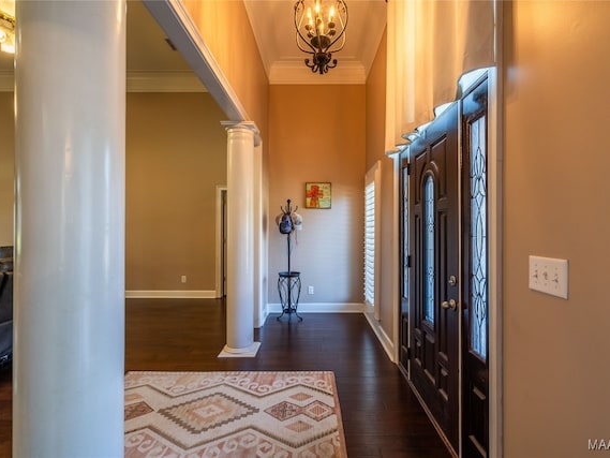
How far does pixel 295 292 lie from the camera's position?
16.4ft

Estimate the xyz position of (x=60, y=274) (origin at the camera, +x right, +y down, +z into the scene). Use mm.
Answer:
(-661, 122, 824)

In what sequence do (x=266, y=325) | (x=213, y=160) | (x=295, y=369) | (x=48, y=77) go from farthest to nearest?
(x=213, y=160) → (x=266, y=325) → (x=295, y=369) → (x=48, y=77)

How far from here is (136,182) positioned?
20.4 feet

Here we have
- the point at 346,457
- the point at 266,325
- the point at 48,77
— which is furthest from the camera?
the point at 266,325

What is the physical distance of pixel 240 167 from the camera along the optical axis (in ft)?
11.2

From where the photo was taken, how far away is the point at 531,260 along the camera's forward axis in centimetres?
108

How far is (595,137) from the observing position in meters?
0.82

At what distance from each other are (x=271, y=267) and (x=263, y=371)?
7.15 ft

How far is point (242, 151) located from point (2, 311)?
2.75 m

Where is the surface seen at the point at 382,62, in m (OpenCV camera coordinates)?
(0.98, -2.10, 3.71)

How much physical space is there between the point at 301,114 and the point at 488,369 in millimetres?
4557

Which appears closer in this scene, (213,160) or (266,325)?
(266,325)

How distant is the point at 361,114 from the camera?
4964 millimetres

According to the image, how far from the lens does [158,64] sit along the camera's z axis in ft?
18.5

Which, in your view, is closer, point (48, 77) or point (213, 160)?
point (48, 77)

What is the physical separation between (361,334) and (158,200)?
4.88m

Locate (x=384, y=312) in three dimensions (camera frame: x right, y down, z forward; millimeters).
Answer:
(982, 1030, 3617)

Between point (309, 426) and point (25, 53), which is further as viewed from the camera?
point (309, 426)

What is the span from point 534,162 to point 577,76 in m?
0.28

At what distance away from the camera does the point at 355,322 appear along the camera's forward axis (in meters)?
4.44

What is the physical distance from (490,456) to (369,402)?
1.16 metres

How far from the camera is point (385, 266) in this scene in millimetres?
3632
